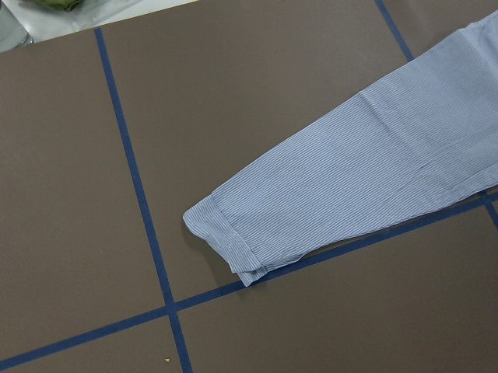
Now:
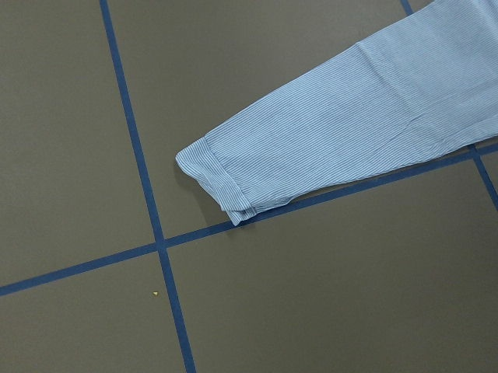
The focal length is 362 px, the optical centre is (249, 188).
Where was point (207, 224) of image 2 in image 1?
[217, 284]
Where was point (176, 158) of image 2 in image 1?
[183, 217]
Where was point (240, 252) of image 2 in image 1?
[252, 314]
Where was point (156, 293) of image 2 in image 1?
[167, 360]
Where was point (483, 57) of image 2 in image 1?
[488, 100]
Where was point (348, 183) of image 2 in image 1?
[359, 237]
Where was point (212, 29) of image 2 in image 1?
[215, 84]
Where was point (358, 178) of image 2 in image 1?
[369, 231]
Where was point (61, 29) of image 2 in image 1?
[66, 90]
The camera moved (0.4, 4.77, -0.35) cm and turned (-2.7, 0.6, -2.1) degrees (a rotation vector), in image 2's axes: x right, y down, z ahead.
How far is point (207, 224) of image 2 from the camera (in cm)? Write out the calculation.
Match in image 1: (217, 284)
Lens distortion: small
With the camera's turn undone = (217, 284) rotated by (2.7, -0.6, 2.1) degrees = (210, 265)
Parallax in y = 265 − 224 = 41 px
Pixels from centre = 265 − 188 = 77 px
Depth = (focal length × move down − pixels from centre × move ahead) ÷ parallax = (362 × 4.77 − 77 × (-0.35)) ÷ 41 = (1726.74 − (-26.95)) ÷ 41 = 1753.69 ÷ 41 = 42.8 cm
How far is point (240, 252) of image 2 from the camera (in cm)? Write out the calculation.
Match in image 1: (252, 314)
Lens distortion: small
With the camera's turn undone = (252, 314) rotated by (2.7, -0.6, 2.1) degrees = (244, 295)
Parallax in y = 295 − 252 = 43 px
Pixels from centre = 295 − 188 = 107 px
Depth = (focal length × move down − pixels from centre × move ahead) ÷ parallax = (362 × 4.77 − 107 × (-0.35)) ÷ 43 = (1726.74 − (-37.45)) ÷ 43 = 1764.19 ÷ 43 = 41.0 cm
